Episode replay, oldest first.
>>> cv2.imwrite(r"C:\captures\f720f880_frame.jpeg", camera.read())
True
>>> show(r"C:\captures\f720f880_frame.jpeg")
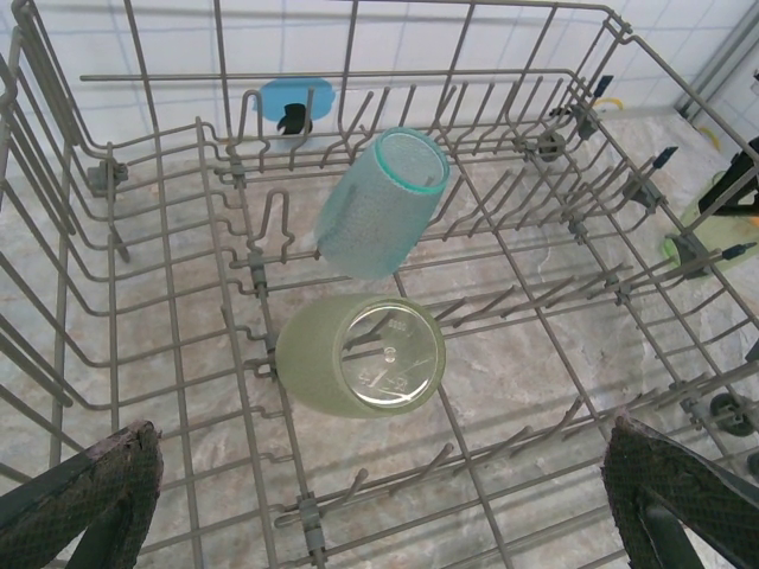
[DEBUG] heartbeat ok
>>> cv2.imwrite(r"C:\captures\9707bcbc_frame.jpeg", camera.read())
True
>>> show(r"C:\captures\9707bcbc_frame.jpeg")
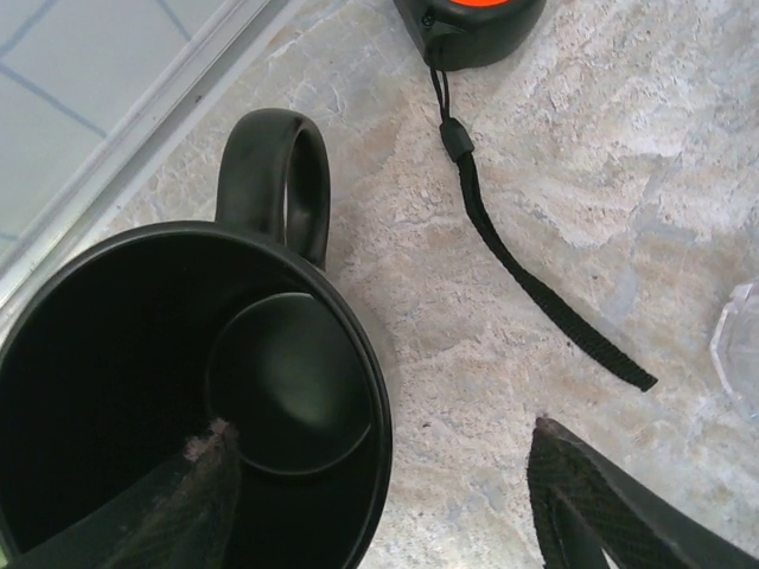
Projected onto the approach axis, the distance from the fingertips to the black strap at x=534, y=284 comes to 8.7 cm.
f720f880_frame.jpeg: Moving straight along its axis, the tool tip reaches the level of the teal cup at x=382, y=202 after 22.0 cm.
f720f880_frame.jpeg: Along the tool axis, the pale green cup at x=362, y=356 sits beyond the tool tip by 10.8 cm.
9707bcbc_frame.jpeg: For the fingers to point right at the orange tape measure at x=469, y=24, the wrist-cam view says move up.
